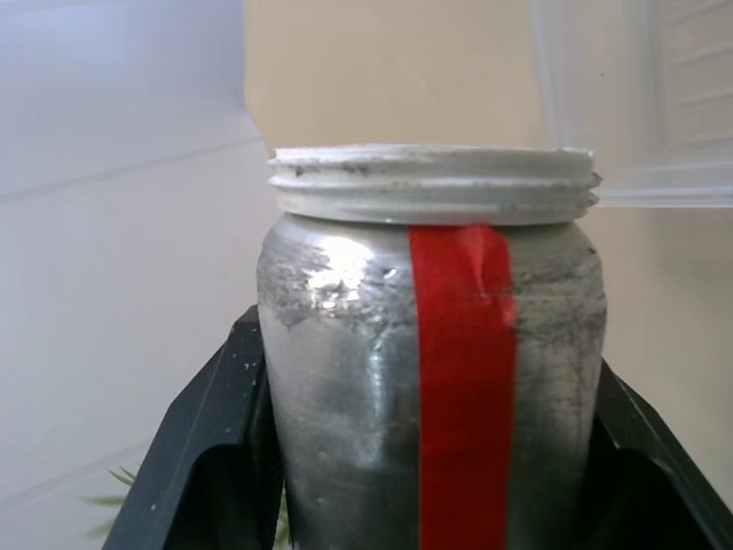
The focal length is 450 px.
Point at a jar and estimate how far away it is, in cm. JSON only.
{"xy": [431, 285], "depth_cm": 5.4}
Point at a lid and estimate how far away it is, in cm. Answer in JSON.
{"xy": [380, 183], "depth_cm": 5.7}
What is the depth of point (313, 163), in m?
0.059
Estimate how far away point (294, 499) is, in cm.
6.5
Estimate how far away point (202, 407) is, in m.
0.062
